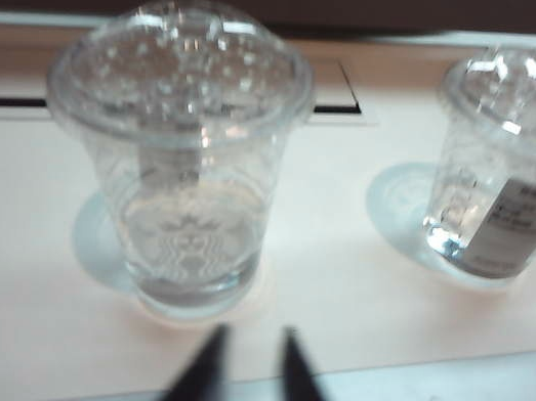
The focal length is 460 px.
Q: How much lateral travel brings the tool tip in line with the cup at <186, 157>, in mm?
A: left: 29
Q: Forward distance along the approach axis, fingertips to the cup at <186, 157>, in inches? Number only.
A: 2.7
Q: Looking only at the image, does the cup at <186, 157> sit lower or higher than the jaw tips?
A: higher
